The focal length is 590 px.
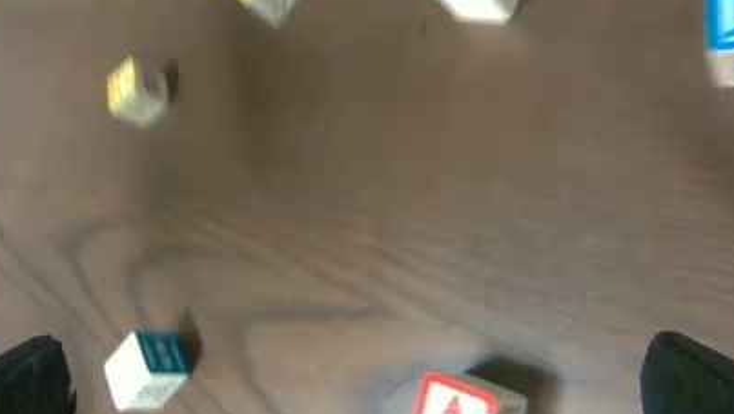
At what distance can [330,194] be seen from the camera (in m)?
0.313

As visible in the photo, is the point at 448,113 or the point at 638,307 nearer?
the point at 638,307

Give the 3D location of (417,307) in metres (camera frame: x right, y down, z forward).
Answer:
(0.022, 0.044, 0.267)

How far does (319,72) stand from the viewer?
1.118 ft

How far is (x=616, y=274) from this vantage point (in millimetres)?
223

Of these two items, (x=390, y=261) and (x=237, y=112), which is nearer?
(x=390, y=261)

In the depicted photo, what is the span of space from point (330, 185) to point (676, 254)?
0.547 ft

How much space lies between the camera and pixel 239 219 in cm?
35.0

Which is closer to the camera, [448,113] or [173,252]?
[448,113]

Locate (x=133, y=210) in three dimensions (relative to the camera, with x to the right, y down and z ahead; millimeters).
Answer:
(-166, 2, 416)

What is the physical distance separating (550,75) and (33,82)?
53.4cm

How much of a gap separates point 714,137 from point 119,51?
44.9 cm

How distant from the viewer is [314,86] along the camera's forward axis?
1.116ft

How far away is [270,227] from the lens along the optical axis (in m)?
0.333

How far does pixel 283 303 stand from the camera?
313 millimetres

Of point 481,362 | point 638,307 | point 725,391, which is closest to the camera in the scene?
point 725,391

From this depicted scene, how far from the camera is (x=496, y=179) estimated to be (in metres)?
0.260

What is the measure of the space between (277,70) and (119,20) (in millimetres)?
231

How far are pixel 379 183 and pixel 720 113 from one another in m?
0.148

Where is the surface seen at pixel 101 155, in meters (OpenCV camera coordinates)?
(-0.213, -0.041, 0.463)

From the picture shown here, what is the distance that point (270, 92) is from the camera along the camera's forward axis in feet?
1.187

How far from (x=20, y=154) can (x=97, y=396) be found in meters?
0.287

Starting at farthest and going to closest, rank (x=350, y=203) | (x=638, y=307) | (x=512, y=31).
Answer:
(x=350, y=203)
(x=512, y=31)
(x=638, y=307)
